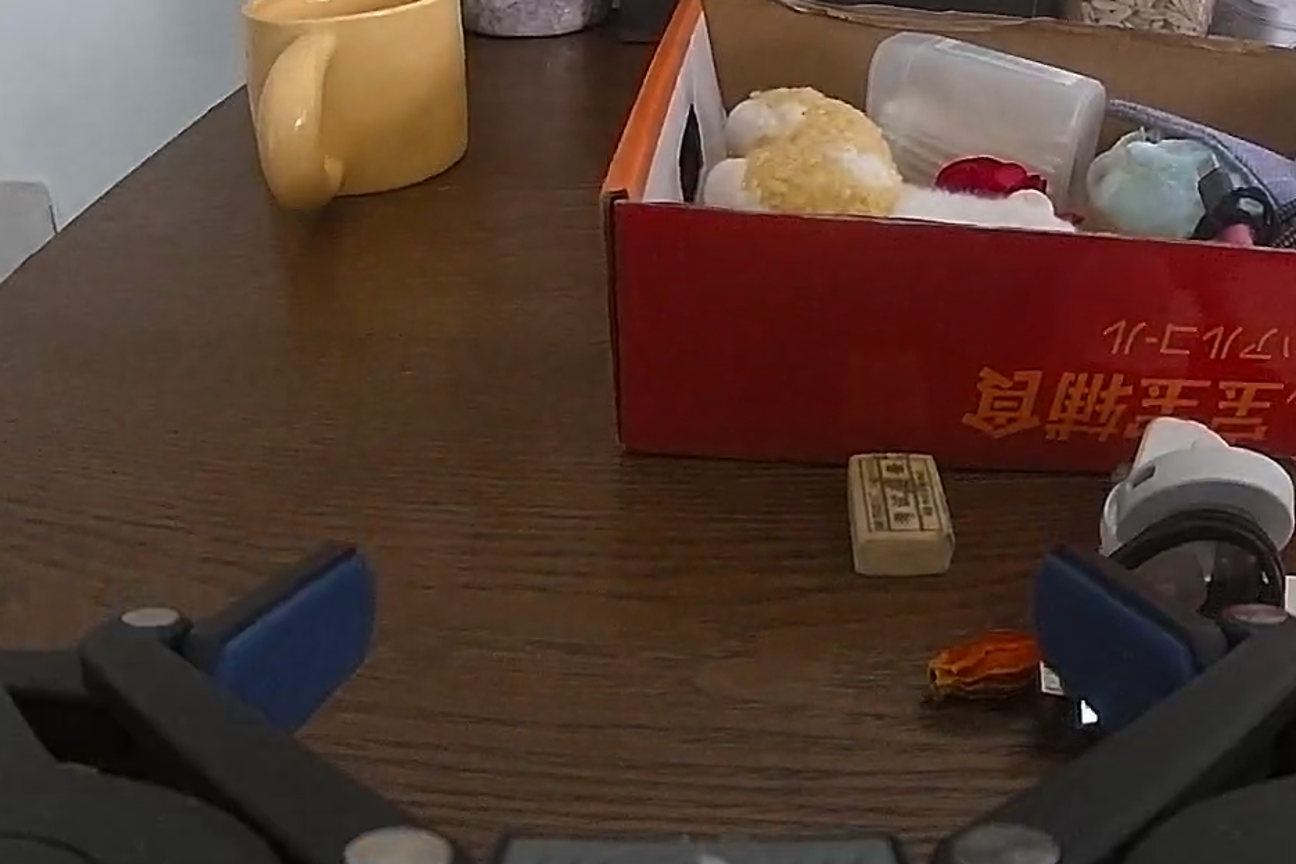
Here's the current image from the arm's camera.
I'd like to know the width of the small cream rectangular eraser block at [900, 515].
=> 2.2 centimetres
I want to know how far the small cream rectangular eraser block at [900, 515] is from the camera.
=> 22.7 centimetres
Estimate the distance that separates the small cream rectangular eraser block at [900, 515] and the yellow ceramic mug at [352, 58].
=> 27.4 centimetres
